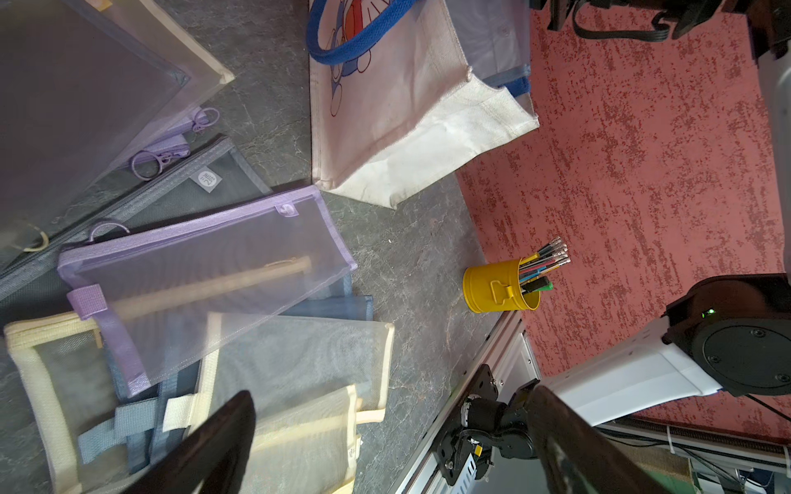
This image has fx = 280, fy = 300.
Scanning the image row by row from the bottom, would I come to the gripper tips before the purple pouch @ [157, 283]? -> yes
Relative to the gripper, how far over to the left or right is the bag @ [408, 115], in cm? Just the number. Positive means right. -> +1.5
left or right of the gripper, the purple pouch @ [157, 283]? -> left
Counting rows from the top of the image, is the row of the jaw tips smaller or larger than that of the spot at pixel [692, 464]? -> smaller
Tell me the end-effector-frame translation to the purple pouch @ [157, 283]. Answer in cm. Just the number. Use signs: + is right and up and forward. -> -20.3, -4.8, +13.7
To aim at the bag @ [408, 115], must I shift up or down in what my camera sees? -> up
